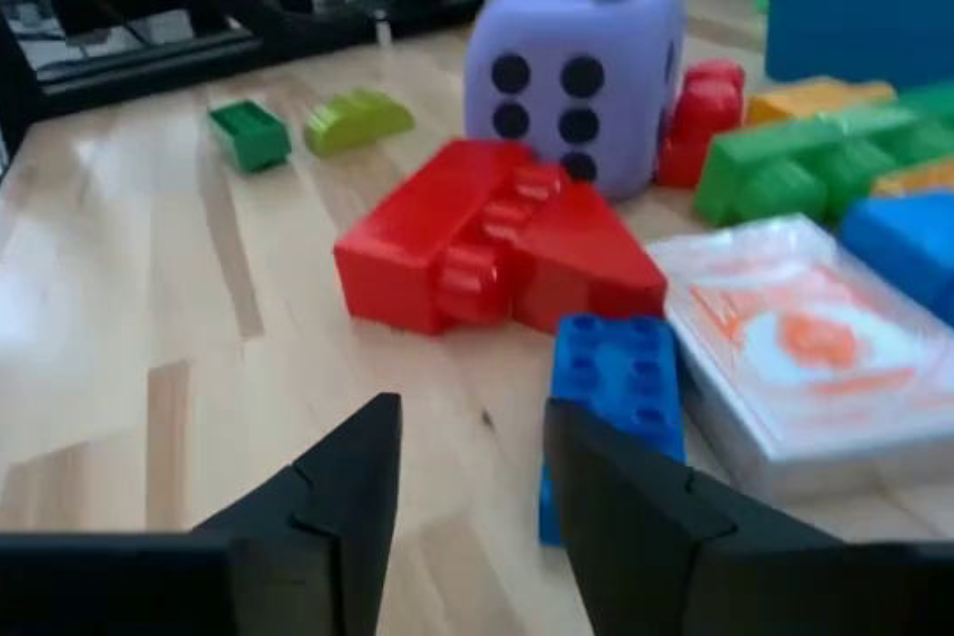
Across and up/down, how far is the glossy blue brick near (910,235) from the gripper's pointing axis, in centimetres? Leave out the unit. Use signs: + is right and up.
(+12.9, +2.2)
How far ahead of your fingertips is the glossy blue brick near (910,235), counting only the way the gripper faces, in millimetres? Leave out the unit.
65
